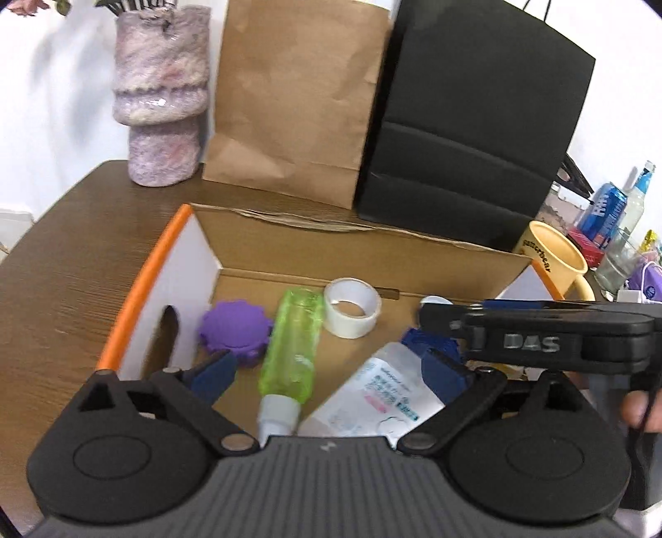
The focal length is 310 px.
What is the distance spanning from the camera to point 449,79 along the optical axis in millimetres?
264

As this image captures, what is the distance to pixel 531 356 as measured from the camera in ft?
0.341

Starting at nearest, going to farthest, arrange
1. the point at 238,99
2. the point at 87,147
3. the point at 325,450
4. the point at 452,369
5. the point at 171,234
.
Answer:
the point at 325,450 → the point at 452,369 → the point at 171,234 → the point at 238,99 → the point at 87,147

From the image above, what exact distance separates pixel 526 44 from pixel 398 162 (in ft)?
0.729

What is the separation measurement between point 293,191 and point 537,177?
32.2cm

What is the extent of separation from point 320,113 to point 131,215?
0.253 m

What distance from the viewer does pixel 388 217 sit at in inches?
14.86

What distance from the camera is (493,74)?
25.1cm

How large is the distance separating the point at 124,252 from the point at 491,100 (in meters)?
0.423

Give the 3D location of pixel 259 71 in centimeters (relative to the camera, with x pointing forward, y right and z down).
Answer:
(30.6, -8.5, -24.5)

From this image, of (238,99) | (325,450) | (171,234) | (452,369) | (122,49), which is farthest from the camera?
(238,99)

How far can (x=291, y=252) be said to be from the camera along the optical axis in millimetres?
248

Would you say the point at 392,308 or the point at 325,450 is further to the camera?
the point at 392,308

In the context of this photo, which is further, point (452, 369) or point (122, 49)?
point (122, 49)

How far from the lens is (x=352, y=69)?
0.966 feet

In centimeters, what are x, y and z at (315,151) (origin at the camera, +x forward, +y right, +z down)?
(35.2, -1.8, -15.1)

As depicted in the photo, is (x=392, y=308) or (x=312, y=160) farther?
(x=312, y=160)

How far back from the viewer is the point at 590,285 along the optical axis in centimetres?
39.7

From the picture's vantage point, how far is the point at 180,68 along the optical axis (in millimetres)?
258

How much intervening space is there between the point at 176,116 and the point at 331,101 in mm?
183

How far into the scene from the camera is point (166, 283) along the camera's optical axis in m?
0.174

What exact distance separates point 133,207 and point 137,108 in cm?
12.1

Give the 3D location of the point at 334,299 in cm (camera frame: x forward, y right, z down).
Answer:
(24.9, 0.3, 1.9)
